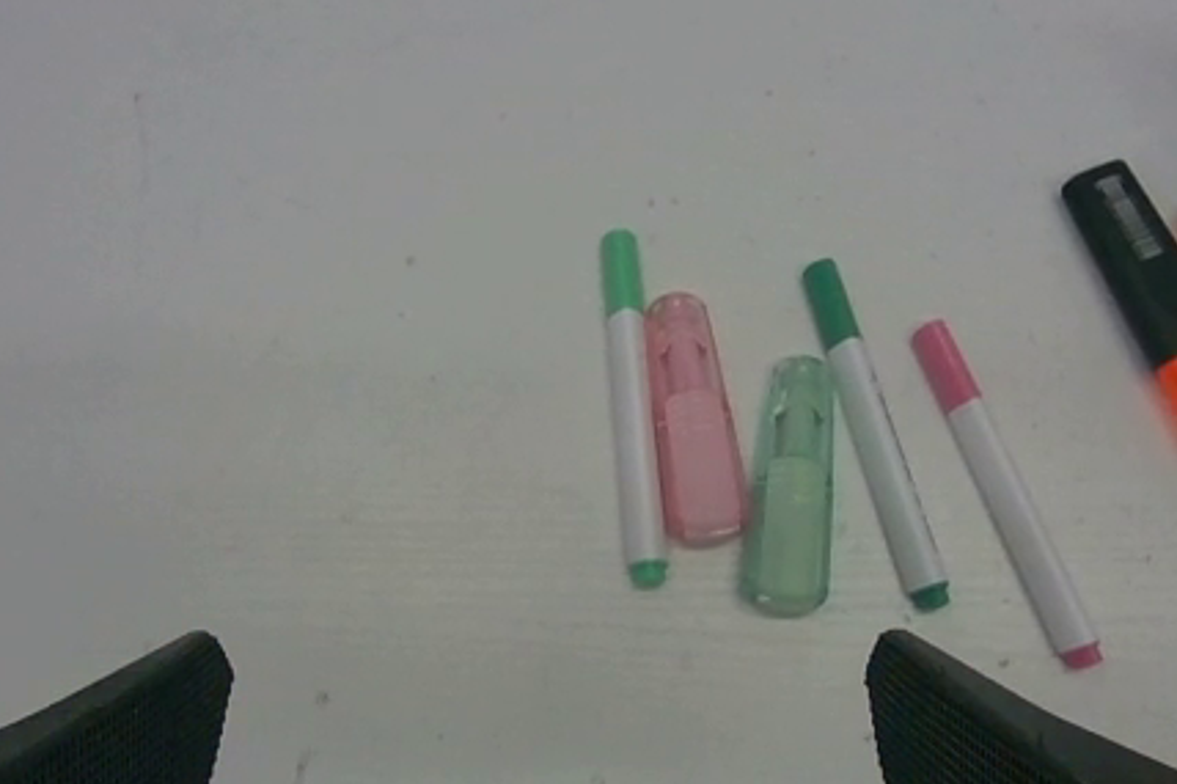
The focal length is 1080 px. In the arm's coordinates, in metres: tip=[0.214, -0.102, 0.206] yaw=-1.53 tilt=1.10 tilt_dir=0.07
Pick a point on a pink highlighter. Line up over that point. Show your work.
Pink highlighter: at (691, 408)
Going straight down, the gripper lands at: (592, 773)
Error right in the image ≈ 0.033 m
Error up in the image ≈ 0.115 m
Image right, in the arm's axes = (cos(yaw), sin(yaw)) = (cos(-1.53), sin(-1.53)) = (0.041, -0.999)
Image up, in the arm's axes = (-sin(yaw), cos(yaw)) = (0.999, 0.041)
Move = error right × image right + error up × image up = 0.033 × (0.041, -0.999) + 0.115 × (0.999, 0.041) = (0.116, -0.028) m
Target = tip + move = (0.214, -0.102) + (0.116, -0.028) = (0.330, -0.130) m
Distance to move = √(0.116² + (-0.028)²) = 0.119 m
Lined up before the move (within 0.02 m)? 0.119 ≥ 0.02, so no
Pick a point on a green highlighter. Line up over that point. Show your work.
Green highlighter: at (787, 540)
Going straight down, the gripper lands at: (592, 773)
Error right in the image ≈ 0.063 m
Error up in the image ≈ 0.071 m
Image right, in the arm's axes = (cos(yaw), sin(yaw)) = (cos(-1.53), sin(-1.53)) = (0.041, -0.999)
Image up, in the arm's axes = (-sin(yaw), cos(yaw)) = (0.999, 0.041)
Move = error right × image right + error up × image up = 0.063 × (0.041, -0.999) + 0.071 × (0.999, 0.041) = (0.074, -0.060) m
Target = tip + move = (0.214, -0.102) + (0.074, -0.060) = (0.288, -0.162) m
Distance to move = √(0.074² + (-0.060)²) = 0.095 m
Lined up before the move (within 0.02 m)? 0.095 ≥ 0.02, so no
